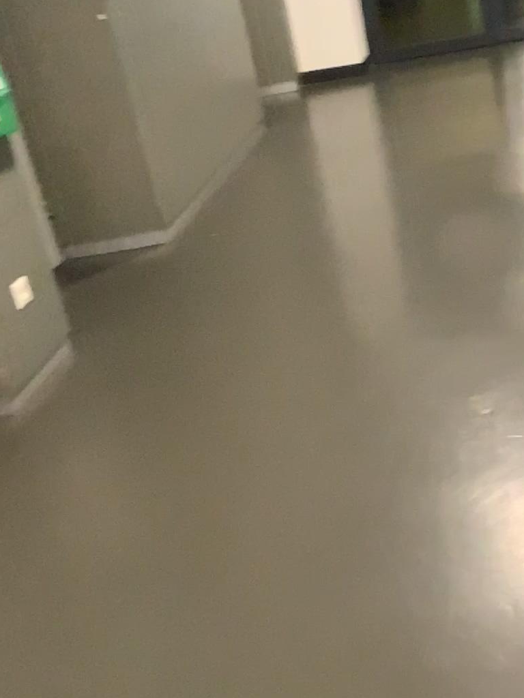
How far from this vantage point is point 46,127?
4721 millimetres

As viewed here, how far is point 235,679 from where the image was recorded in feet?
7.14

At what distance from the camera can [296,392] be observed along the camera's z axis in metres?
3.26

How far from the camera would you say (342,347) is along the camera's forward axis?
11.4 ft

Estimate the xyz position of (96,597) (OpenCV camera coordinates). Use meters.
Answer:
(-0.37, 0.56, 2.55)

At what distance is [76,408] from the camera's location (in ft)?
11.7

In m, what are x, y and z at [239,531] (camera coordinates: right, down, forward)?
(-0.05, 0.43, 2.65)

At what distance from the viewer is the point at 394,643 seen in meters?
2.16

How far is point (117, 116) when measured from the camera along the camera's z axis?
15.7 ft

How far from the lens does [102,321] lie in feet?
13.9

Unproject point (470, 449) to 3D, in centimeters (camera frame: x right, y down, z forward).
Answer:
(52, 25, 274)

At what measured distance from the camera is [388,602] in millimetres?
2274
